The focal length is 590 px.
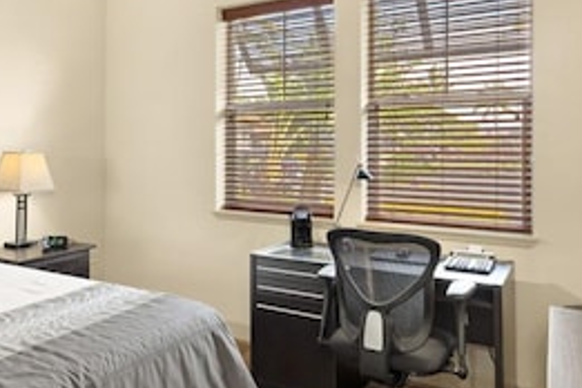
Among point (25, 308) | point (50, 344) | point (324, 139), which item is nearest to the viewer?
point (50, 344)

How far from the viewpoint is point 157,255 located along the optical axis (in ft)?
14.2

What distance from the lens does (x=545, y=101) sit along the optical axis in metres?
3.25

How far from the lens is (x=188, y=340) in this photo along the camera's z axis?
6.65 feet

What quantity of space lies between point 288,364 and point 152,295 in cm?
111

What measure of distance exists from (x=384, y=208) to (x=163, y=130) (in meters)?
1.69

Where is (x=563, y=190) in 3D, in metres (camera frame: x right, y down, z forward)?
(1.28, -0.01, 3.22)

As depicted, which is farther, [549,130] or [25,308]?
[549,130]

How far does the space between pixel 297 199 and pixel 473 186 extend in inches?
41.3

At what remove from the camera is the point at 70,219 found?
13.8 feet

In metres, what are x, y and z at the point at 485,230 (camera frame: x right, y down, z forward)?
(0.98, 0.20, 3.39)

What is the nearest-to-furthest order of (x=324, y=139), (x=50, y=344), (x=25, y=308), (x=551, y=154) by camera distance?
(x=50, y=344) → (x=25, y=308) → (x=551, y=154) → (x=324, y=139)

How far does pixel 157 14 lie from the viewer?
4269 millimetres

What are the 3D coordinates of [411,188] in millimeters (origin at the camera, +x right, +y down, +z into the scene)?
(646, -27, 3594)

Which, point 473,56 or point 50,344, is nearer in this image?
point 50,344

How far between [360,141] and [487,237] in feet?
2.83

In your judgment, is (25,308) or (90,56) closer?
(25,308)

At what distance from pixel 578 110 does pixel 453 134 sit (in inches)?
22.9

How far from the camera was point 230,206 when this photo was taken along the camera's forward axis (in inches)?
163

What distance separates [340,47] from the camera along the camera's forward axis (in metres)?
3.68

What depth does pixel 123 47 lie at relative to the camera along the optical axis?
442 centimetres

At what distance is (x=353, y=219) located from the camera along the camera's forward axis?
143 inches

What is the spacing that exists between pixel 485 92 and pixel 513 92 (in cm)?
13
